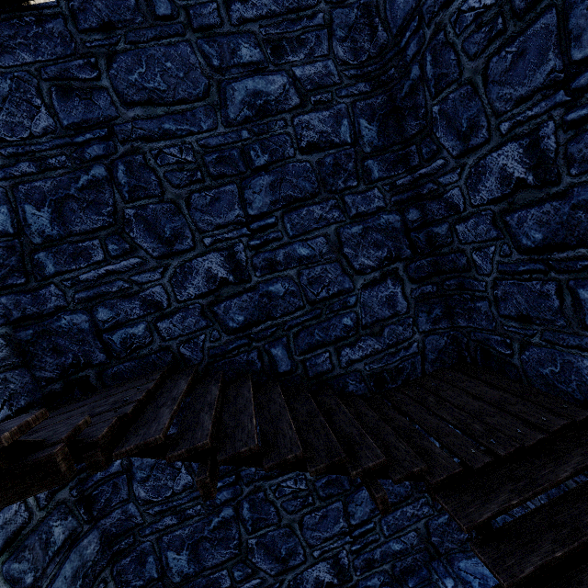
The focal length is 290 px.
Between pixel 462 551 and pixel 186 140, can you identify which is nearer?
pixel 186 140

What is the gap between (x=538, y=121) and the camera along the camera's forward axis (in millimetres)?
2732

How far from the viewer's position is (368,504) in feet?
15.5

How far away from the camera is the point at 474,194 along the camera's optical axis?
12.0 feet

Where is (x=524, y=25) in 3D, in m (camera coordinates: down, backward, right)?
(-2.37, -2.60, 2.03)

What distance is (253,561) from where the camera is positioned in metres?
4.45

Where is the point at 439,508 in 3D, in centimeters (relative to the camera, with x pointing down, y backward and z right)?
(363, -497, 246)

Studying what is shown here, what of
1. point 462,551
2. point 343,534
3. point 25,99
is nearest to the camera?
point 25,99

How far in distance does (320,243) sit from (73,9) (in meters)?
4.28

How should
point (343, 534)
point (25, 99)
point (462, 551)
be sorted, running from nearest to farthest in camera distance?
point (25, 99), point (343, 534), point (462, 551)

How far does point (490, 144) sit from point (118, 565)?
23.2 feet

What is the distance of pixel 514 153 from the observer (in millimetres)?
3043

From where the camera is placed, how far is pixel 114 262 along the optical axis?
3906 mm

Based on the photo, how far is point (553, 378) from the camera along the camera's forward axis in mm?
3455

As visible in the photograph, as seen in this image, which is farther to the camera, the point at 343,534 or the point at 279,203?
the point at 343,534

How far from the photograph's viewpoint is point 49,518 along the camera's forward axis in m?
3.39

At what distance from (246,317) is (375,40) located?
14.5 feet

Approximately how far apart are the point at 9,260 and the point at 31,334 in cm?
96

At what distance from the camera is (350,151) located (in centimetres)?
440

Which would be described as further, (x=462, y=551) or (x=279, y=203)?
(x=462, y=551)

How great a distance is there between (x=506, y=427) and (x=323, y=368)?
7.48 feet

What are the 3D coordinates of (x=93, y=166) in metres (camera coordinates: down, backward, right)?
(-1.65, -3.81, -2.60)

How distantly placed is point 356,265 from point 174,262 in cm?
265
